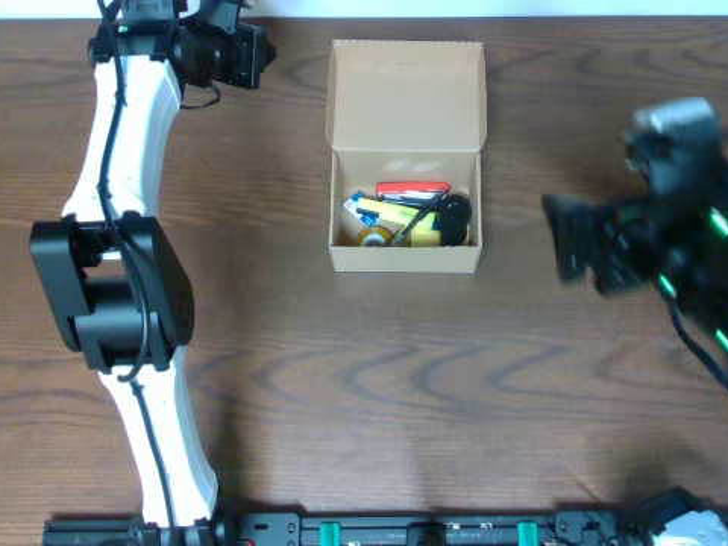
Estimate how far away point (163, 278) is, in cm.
53.3
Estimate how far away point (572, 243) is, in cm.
48.9
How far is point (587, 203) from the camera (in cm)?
48.3
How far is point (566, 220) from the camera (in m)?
0.482
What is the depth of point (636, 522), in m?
0.692
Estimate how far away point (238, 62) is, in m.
0.785
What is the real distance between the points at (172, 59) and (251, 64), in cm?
15.6
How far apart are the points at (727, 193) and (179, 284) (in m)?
0.419
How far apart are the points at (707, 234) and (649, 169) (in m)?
0.191
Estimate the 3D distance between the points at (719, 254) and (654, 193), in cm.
10.9
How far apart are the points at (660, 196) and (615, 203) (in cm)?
3.2
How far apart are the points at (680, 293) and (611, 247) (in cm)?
5.5
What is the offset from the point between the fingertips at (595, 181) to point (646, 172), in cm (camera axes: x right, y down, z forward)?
4.4, -0.8, 0.5
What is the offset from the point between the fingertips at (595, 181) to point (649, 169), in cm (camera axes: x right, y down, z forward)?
4.5, -1.0, 0.0
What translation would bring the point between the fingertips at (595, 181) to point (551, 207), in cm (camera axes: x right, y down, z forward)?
-4.0, 2.3, -1.9
